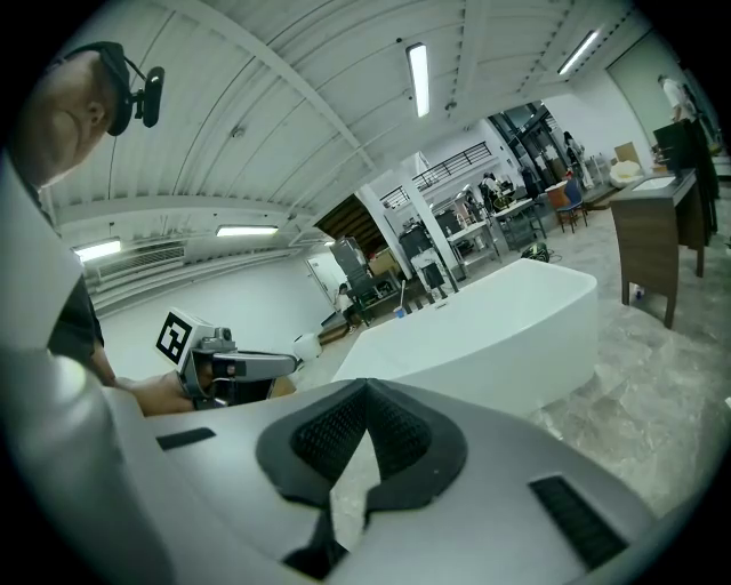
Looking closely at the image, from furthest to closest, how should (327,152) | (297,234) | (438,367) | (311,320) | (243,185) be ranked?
(311,320) → (297,234) → (327,152) → (243,185) → (438,367)

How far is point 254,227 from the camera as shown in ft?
7.381

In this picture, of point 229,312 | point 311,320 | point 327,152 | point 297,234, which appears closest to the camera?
point 327,152

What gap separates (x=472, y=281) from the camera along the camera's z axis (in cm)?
264.8

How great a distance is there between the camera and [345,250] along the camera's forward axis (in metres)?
3.945

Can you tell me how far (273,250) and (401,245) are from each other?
9.622ft

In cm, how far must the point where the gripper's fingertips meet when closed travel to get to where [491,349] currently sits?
69.6

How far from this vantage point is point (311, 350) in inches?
133.92

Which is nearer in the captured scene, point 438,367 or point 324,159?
point 438,367

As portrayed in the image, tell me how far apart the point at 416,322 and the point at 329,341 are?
10.193 ft

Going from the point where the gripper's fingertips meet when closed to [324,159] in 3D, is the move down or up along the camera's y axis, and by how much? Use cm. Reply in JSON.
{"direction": "up", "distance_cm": 212.1}

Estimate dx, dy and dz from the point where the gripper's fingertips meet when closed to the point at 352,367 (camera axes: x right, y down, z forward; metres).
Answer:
(-0.093, 0.411, 0.929)

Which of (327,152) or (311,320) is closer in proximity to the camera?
(327,152)

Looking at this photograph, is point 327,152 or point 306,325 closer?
point 327,152

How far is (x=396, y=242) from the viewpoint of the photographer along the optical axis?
144.61 inches

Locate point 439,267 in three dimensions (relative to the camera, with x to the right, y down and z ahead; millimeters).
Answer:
(1180, -430, 2734)

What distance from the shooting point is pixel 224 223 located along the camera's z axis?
216.1 cm

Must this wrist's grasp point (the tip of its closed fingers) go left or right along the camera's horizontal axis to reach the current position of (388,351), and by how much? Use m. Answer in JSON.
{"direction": "right", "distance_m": 0.130}

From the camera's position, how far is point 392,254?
3.498m

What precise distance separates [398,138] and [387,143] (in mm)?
208

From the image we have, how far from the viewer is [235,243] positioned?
2.841m

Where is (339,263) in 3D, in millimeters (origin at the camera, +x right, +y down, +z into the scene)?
(-682, -730, 4066)

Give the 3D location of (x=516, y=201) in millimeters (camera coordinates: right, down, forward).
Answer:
(3317, -2060, 2867)

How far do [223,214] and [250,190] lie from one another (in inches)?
21.83

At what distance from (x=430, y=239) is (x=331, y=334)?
9.799ft

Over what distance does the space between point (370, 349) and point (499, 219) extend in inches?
136.12

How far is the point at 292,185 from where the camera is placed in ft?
7.963
